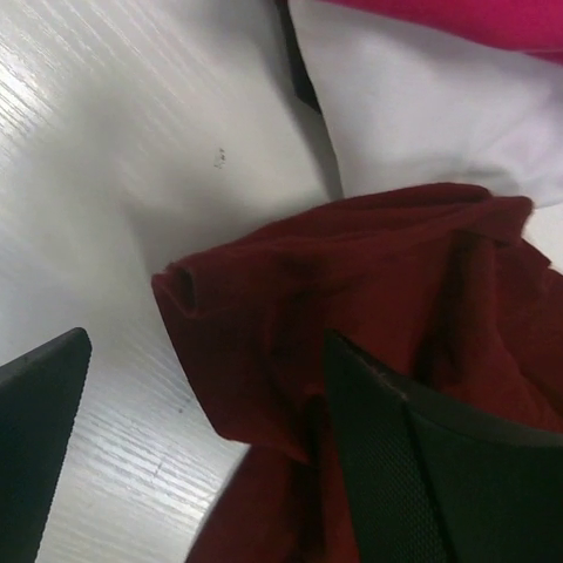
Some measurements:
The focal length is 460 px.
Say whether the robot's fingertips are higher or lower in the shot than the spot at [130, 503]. higher
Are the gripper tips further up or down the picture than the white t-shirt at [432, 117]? down
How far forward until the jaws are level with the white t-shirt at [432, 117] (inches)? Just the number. 1.9
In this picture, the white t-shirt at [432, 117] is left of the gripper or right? right
